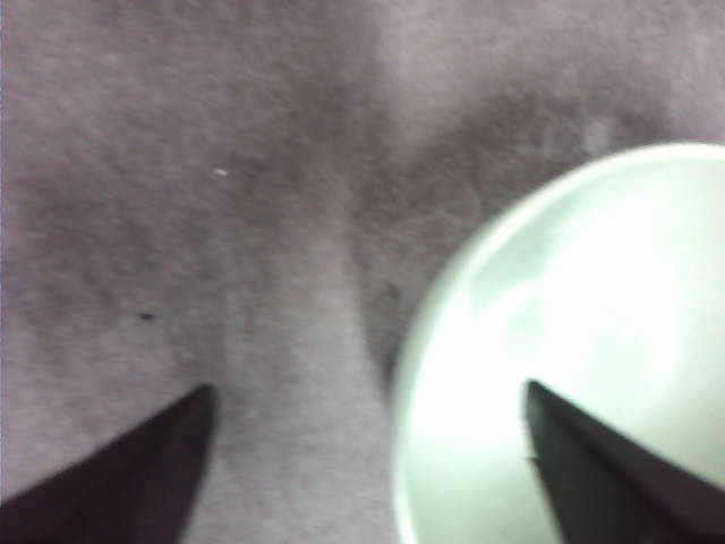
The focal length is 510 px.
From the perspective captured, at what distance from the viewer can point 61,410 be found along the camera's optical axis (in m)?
0.149

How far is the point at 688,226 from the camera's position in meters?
0.153

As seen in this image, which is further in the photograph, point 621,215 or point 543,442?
point 621,215

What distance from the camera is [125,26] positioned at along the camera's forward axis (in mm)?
143

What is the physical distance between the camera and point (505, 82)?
0.533 ft

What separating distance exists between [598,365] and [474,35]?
11.6 cm

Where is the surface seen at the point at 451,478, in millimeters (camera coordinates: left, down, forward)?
(-23, 60, 149)

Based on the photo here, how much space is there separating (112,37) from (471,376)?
144 millimetres

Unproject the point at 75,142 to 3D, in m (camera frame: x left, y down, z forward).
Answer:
(0.082, -0.036, 0.144)

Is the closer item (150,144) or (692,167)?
(692,167)

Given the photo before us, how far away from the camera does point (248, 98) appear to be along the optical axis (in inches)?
5.92

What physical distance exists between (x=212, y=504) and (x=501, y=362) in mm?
100

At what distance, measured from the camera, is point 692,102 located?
0.569ft

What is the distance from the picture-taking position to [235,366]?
0.156m

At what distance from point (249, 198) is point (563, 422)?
10.4 cm

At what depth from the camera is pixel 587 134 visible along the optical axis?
168 mm

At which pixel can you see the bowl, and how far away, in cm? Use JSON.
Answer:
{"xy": [589, 329], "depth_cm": 17.4}
